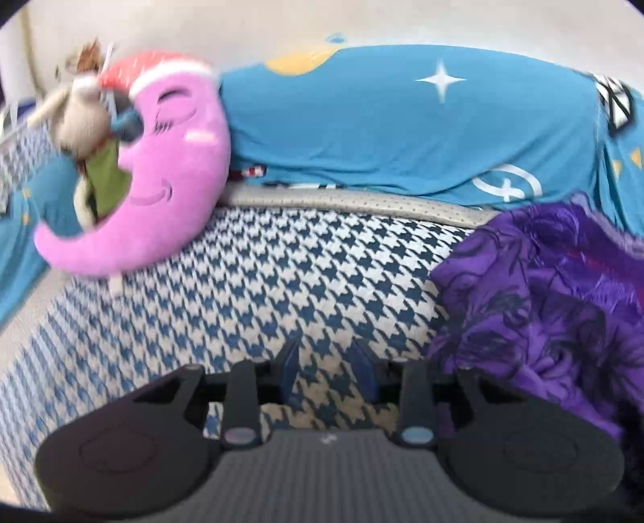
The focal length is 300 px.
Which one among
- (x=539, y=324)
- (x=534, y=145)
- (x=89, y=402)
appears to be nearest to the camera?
(x=539, y=324)

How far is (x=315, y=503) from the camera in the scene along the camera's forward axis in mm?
41

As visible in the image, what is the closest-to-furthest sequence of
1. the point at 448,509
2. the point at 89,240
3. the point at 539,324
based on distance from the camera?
the point at 448,509, the point at 539,324, the point at 89,240

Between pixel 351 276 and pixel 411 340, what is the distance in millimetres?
78

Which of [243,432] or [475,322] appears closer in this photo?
[243,432]

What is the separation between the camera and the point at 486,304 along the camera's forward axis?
154mm

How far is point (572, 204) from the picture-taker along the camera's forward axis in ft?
0.641

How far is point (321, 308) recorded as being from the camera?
23.3cm

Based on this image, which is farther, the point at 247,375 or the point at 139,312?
the point at 139,312

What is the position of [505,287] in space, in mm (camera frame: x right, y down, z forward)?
(106, 6, 157)

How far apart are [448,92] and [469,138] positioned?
2.04 inches

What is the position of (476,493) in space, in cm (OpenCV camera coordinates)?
(2.7, 4.0, 3.9)

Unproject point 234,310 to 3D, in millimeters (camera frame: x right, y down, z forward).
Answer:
(-81, 29, 249)

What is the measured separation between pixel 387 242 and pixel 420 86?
16.9cm

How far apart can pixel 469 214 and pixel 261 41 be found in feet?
1.311

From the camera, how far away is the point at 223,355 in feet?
0.723

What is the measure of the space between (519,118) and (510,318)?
21.2 cm

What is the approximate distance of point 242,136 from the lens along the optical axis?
1.227ft

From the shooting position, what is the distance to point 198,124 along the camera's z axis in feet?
0.948

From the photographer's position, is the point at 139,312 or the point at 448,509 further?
the point at 139,312

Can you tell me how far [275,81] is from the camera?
31.8 centimetres

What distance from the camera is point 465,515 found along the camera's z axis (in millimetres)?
35

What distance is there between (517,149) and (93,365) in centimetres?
47.2
